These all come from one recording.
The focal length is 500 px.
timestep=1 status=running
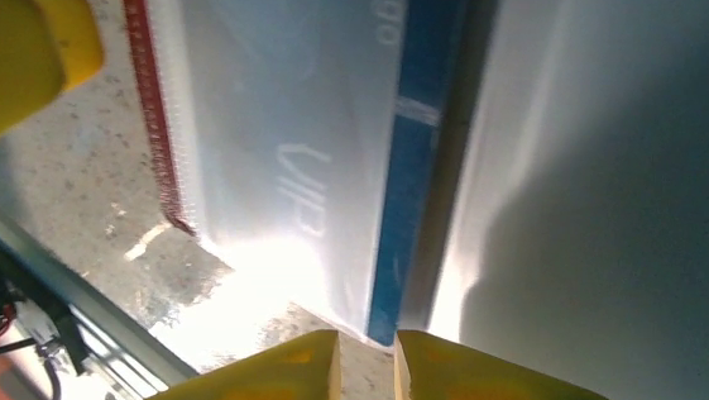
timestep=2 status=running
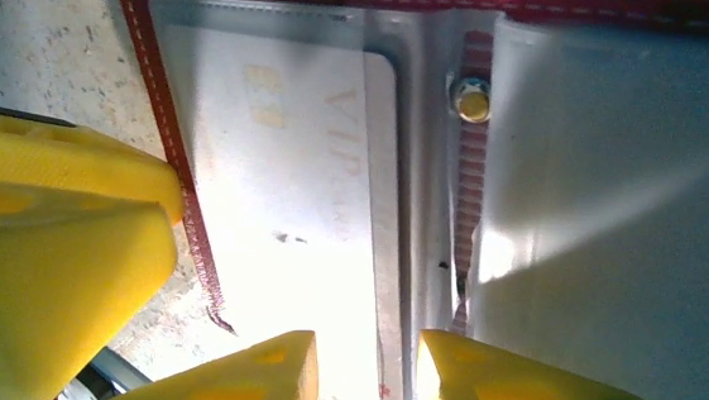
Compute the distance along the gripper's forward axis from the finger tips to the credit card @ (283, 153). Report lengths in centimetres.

Around 1.8 cm forward.

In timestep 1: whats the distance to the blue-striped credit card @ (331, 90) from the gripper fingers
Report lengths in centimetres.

Around 5.0 cm, I'd say.

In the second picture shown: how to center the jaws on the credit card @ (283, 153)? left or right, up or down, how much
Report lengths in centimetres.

1.6 cm left and 3.3 cm up to line up with the credit card @ (283, 153).

